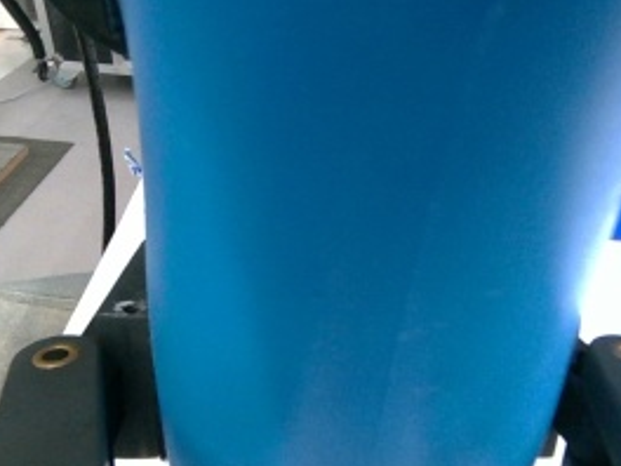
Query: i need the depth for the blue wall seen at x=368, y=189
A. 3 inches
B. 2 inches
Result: B
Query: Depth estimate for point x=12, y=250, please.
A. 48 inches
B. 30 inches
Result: A
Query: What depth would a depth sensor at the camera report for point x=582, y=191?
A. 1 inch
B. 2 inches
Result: B
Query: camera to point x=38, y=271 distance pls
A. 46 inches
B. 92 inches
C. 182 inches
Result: A
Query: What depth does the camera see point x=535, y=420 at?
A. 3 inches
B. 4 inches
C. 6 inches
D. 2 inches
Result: A
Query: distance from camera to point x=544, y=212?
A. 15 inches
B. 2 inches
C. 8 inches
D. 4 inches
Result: B
